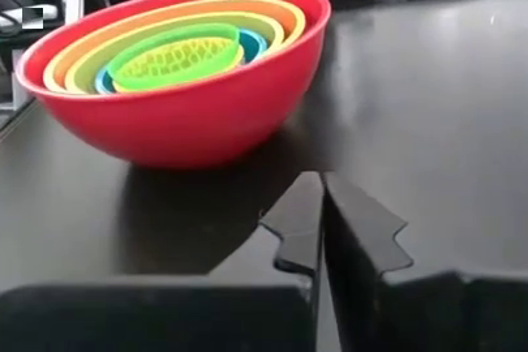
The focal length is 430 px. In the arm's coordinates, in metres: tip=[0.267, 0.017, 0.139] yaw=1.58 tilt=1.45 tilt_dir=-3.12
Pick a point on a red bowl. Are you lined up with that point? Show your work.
Red bowl: at (184, 125)
Where the gripper would land, going straight down: below the image
Error right in the image ≈ -0.079 m
Error up in the image ≈ 0.161 m
Image right, in the arm's axes = (cos(yaw), sin(yaw)) = (cos(1.58), sin(1.58)) = (-0.009, 1.000)
Image up, in the arm's axes = (-sin(yaw), cos(yaw)) = (-1.000, -0.009)
Move = error right · image right + error up · image up = -0.079 · (-0.009, 1.000) + 0.161 · (-1.000, -0.009) = (-0.160, -0.080) m
Target = tip + move = (0.267, 0.017) + (-0.160, -0.080) = (0.107, -0.063) m
Distance to move = √((-0.160)² + (-0.080)²) = 0.179 m
Lined up (within 0.02 m)? 0.179 ≥ 0.02, so no
